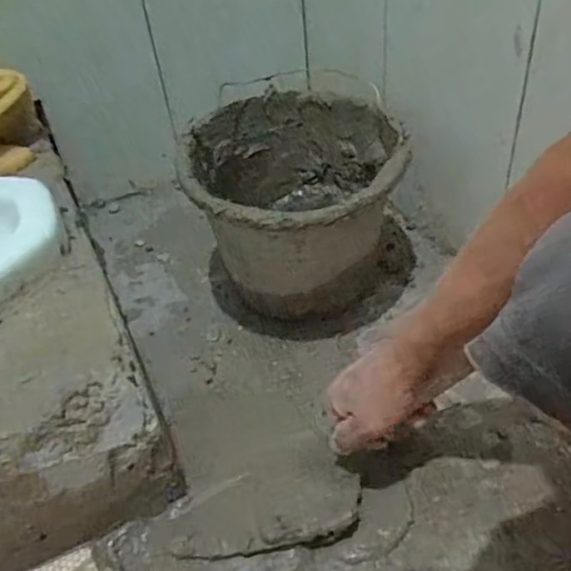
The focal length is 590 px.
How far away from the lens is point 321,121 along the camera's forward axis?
798mm

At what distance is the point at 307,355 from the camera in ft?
2.309

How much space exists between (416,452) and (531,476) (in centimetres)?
10.5

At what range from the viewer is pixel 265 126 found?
2.602 feet

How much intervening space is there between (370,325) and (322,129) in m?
0.277

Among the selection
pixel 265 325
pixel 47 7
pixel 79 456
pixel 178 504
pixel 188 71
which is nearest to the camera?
pixel 79 456

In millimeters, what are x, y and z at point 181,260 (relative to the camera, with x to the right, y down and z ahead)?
(-152, -36, 861)

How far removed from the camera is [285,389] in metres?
0.663

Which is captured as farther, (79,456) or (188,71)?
(188,71)

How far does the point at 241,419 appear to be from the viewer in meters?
0.636

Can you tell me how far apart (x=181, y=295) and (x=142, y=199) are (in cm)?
26.9

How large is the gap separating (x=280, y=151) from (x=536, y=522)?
21.17 inches

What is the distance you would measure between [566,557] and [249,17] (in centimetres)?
107.7

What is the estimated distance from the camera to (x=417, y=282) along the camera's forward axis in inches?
30.25

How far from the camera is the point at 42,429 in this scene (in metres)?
0.444

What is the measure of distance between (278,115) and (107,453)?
500mm

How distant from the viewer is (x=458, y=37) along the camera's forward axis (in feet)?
2.376

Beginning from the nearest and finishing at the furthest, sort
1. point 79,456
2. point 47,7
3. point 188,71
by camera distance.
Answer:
point 79,456 → point 47,7 → point 188,71

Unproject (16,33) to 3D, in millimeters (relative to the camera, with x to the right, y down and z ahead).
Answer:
(-427, -399, 935)

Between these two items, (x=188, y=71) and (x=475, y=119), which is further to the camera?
(x=188, y=71)

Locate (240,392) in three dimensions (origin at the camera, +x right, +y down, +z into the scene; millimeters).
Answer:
(-50, 121, 668)

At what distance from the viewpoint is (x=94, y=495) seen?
1.637 feet

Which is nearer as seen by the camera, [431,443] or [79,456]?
[79,456]
